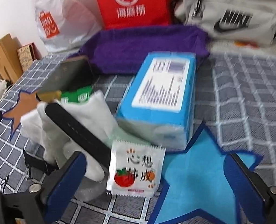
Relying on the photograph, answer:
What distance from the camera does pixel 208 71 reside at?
32.7 centimetres

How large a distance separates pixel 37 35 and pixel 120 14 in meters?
0.584

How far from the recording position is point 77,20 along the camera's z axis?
1.549 ft

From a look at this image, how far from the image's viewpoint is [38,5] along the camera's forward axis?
405 millimetres

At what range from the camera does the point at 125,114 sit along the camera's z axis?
211 millimetres

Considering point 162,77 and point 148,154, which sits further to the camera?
point 162,77

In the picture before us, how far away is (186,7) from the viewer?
1.353 feet

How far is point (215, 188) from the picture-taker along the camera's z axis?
16.8cm

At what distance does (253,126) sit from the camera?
20.4cm

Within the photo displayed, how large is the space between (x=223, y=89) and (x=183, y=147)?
0.141m

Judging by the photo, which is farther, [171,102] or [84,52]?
[84,52]

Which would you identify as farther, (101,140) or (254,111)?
(254,111)

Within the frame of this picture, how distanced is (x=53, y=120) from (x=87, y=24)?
45.5 cm

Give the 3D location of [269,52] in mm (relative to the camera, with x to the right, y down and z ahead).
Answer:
(375, -171, 348)

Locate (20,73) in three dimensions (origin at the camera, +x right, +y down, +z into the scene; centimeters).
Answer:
(-77.2, -23.8, 87.1)

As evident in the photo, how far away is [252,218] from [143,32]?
519mm

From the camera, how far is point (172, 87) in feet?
0.735

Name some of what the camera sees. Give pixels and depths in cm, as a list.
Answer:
- blue tissue pack (162,97): 21.4 cm
- blue star (195,182): 18.3 cm
